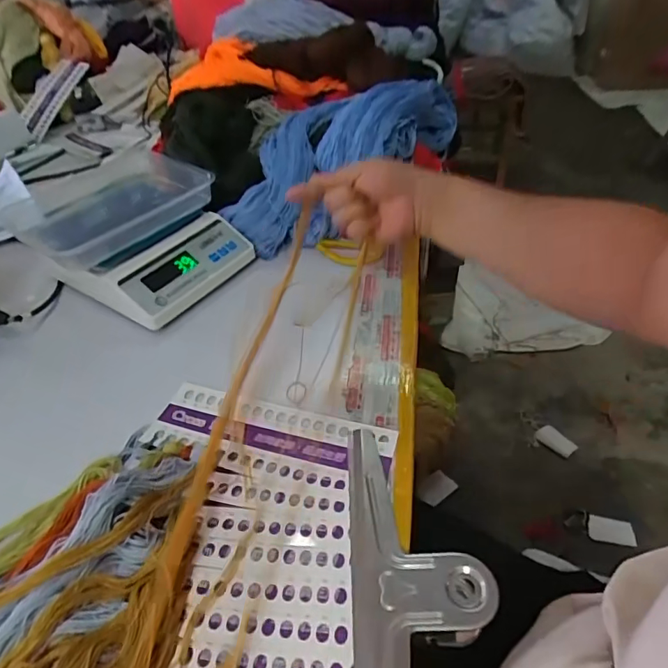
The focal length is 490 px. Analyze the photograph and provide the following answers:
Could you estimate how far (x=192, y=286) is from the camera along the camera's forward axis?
24.40 inches

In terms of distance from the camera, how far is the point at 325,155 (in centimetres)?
68.2

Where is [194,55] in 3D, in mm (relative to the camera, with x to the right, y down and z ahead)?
(-290, -582, 1015)

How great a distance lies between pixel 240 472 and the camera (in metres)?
0.46

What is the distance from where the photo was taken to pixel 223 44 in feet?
2.66

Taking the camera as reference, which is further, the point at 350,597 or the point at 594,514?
the point at 594,514

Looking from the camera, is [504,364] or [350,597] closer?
[350,597]

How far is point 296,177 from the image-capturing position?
69.2cm

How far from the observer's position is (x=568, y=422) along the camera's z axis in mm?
1211

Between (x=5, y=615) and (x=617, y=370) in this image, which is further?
(x=617, y=370)

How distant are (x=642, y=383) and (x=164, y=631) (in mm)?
1330

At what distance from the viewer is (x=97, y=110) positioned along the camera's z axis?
107.3 cm

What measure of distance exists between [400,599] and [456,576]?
46 mm

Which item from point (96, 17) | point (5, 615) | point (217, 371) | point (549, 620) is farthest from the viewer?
point (96, 17)

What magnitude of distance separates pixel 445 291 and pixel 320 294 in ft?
2.40

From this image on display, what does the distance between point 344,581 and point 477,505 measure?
2.493 feet

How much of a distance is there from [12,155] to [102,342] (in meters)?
0.62

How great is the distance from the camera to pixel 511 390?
50.16 inches

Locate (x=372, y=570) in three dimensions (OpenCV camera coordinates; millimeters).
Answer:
(30, 186, 382)

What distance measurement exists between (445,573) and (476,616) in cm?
3.5

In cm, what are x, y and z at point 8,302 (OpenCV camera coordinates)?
(-43.7, -4.2, 65.2)

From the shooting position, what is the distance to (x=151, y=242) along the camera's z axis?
638 mm

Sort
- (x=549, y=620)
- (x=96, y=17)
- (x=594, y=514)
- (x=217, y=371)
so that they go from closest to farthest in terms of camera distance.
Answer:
(x=549, y=620)
(x=217, y=371)
(x=594, y=514)
(x=96, y=17)
